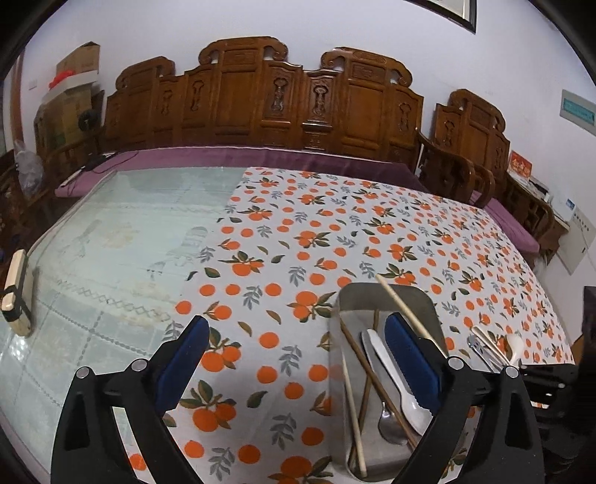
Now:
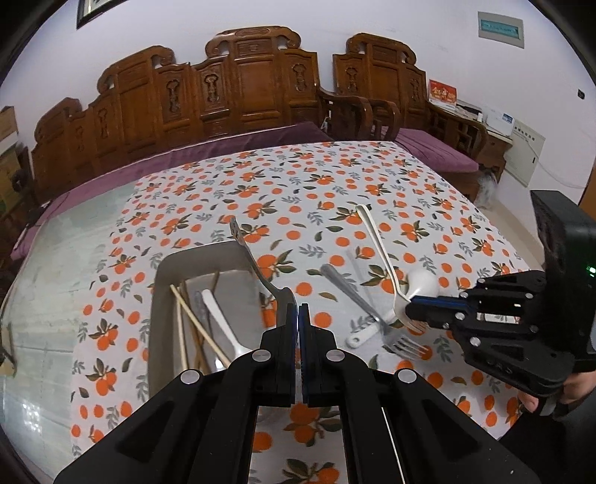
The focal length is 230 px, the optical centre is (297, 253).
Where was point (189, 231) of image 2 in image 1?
[332, 252]
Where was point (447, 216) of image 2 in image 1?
[529, 298]
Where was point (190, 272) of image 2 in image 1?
[353, 305]
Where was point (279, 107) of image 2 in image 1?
[380, 140]
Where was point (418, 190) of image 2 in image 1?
[510, 268]
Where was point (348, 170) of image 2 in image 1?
[461, 233]
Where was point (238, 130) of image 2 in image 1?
[335, 150]
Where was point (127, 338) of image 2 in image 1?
[258, 365]
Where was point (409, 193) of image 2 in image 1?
[505, 269]
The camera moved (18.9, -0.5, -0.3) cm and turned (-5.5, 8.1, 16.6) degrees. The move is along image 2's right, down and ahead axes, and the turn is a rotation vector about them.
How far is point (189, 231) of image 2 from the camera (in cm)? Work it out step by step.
Match in image 1: (332, 252)
Lens distortion: too large to triangulate
Estimated depth ≈ 37.2 cm
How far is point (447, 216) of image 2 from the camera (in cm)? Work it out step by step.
Match in image 1: (529, 298)
Lens distortion: too large to triangulate
Estimated depth ≈ 39.6 cm
